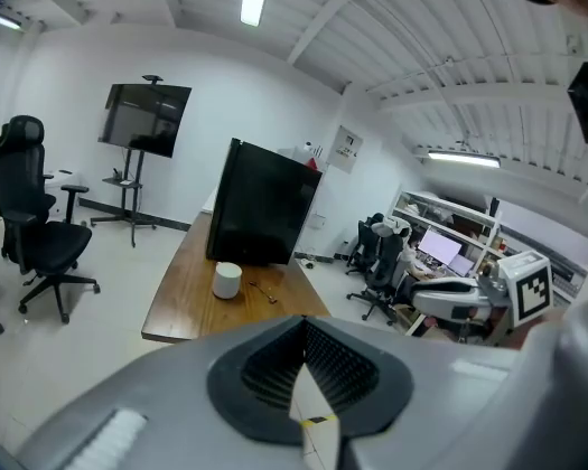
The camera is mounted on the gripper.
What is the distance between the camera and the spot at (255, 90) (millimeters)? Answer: Approximately 1741 millimeters.
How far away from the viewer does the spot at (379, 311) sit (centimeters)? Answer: Approximately 199.6 centimeters.
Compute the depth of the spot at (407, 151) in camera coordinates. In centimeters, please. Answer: Approximately 283.5 centimeters.
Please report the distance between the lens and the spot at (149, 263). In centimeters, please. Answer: Approximately 136.6 centimeters.
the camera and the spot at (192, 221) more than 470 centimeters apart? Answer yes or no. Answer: No.
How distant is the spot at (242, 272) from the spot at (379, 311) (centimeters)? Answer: Approximately 207.5 centimeters.
